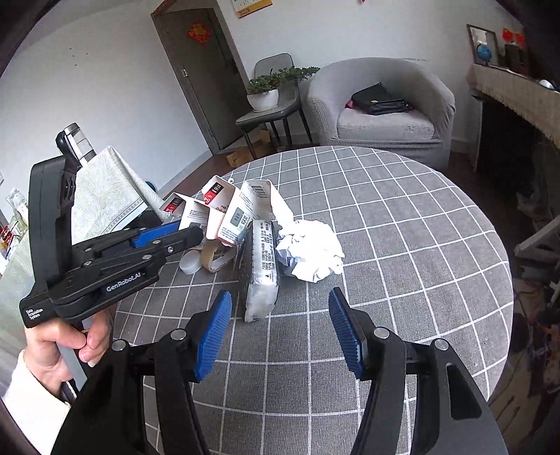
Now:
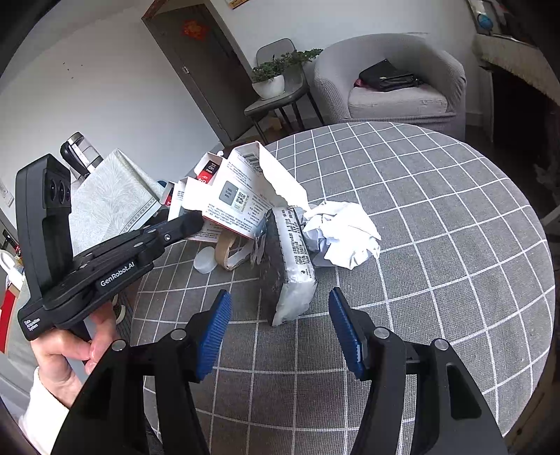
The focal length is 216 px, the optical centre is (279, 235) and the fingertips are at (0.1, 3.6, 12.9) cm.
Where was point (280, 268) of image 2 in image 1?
[249, 272]
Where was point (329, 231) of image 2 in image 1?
[296, 251]
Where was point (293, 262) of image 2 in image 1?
[260, 267]
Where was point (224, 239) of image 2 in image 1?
[210, 245]
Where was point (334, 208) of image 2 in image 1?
[305, 228]
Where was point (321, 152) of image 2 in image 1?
[304, 172]
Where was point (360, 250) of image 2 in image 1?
[323, 267]
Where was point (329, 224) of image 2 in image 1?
[297, 245]
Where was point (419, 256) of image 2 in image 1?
[380, 270]
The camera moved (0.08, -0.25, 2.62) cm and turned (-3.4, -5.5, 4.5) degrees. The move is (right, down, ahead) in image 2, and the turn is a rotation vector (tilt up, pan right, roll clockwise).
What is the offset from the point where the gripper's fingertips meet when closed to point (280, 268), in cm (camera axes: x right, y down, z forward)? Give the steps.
Same point in image 1: (249, 272)
Lens distortion: small
With the camera's turn undone = (249, 272) rotated by (3.4, 5.5, -4.5) degrees = (273, 260)
Parallax in y = 260 − 268 = -8 px, too small to triangulate
Depth ≈ 13.0 cm
Right of the camera = (x − centre x) × depth ÷ focal length = (280 − 279) × 13.0 ÷ 216 = 0.1 cm
Down from the camera = (y − centre y) × depth ÷ focal length = (268 − 235) × 13.0 ÷ 216 = 2.0 cm
From the fingertips = (right, down, depth) − fingertips = (0.1, 2.0, 13.0) − (0.1, 3.6, 12.9) = (0.0, -1.6, 0.1) cm
Between the fingers? maybe
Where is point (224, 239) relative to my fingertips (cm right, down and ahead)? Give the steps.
Same point in image 1: (210, 245)
Lens distortion: small
With the camera's turn undone = (210, 245) rotated by (3.4, 5.5, -4.5) degrees = (233, 237)
Parallax in x = 233 − 224 = 9 px, too small to triangulate
Depth ≈ 18.8 cm
Right of the camera = (x − centre x) × depth ÷ focal length = (224 − 279) × 18.8 ÷ 216 = -4.8 cm
Down from the camera = (y − centre y) × depth ÷ focal length = (239 − 235) × 18.8 ÷ 216 = 0.3 cm
From the fingertips = (right, down, depth) − fingertips = (-4.8, 0.3, 18.8) − (0.1, 3.6, 12.9) = (-4.9, -3.3, 5.9) cm
Between the fingers? no
